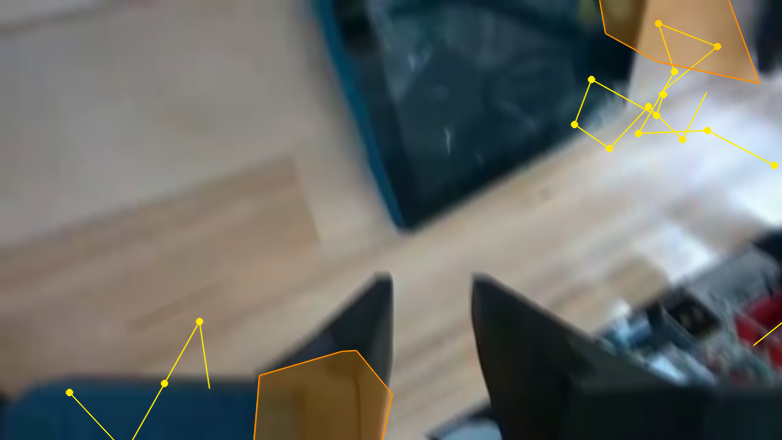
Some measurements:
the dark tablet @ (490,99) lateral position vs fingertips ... Right: 0.025 meters.
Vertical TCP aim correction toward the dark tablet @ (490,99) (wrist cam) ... Up.
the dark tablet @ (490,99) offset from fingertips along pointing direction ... 0.054 meters.
